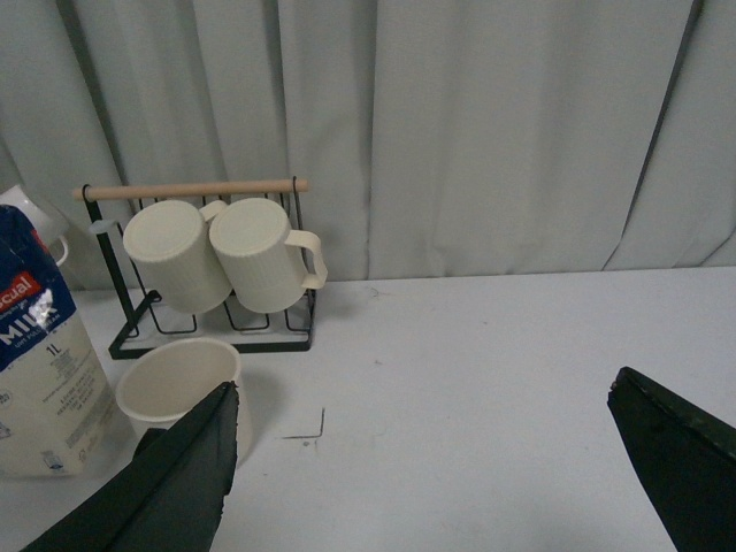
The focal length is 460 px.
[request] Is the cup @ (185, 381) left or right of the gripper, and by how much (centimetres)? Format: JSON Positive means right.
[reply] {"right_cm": -17}
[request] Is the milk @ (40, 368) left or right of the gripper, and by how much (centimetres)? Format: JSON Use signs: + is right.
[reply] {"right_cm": -22}
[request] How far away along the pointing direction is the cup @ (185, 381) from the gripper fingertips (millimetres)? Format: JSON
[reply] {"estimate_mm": 232}
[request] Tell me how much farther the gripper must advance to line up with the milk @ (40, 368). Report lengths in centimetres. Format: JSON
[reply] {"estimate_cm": 15}
